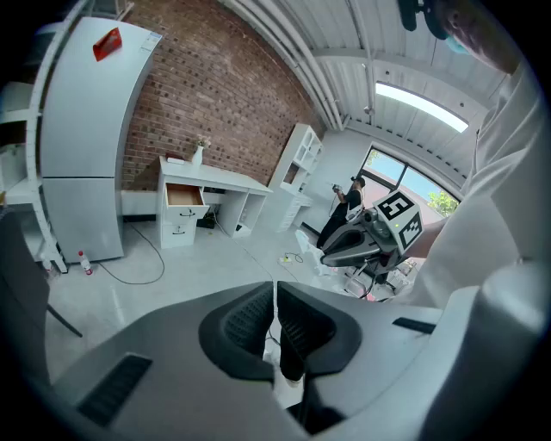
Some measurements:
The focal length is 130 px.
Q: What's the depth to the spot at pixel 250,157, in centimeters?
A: 195 centimeters
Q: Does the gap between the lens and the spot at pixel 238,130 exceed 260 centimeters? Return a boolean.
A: False
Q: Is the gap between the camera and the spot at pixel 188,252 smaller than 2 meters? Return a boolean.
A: True
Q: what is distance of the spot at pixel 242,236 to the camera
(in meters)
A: 1.90 meters
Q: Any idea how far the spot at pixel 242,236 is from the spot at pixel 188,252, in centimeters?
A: 83 centimeters
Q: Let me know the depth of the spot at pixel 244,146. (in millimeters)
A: 1763 millimeters
